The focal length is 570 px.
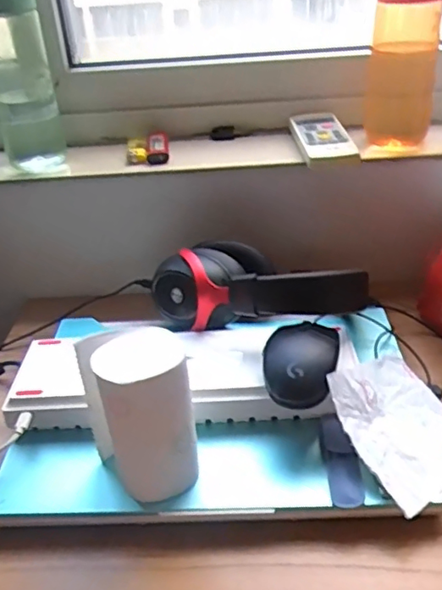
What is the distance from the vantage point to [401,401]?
1.615 ft

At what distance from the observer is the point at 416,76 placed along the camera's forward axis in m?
0.61

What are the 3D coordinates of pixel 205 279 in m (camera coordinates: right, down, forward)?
(-0.015, -0.015, 0.542)

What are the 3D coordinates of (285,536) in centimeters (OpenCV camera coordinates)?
(4.9, 18.1, 42.9)

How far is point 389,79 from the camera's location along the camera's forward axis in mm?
621

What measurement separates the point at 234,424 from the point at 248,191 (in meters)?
0.29

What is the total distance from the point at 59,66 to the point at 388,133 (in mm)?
392

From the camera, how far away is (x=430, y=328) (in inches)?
24.89

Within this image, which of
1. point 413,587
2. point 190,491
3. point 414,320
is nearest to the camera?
point 413,587

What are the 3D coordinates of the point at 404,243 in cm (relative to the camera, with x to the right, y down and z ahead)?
(21.4, -6.0, 67.0)

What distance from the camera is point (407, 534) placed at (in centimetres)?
42.5

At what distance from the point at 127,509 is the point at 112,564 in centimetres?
3.9

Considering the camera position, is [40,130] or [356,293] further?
[40,130]

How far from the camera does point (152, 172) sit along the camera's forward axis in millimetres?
657

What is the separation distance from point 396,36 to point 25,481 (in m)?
0.56

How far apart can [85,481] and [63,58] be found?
502 mm

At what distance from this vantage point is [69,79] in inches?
27.61

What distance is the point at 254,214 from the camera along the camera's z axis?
68.8 cm

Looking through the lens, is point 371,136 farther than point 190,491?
Yes

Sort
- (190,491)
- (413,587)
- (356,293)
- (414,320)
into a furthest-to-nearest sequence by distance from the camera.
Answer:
1. (414,320)
2. (356,293)
3. (190,491)
4. (413,587)

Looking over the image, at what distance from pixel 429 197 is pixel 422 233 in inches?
1.64

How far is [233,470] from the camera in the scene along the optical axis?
1.509 feet
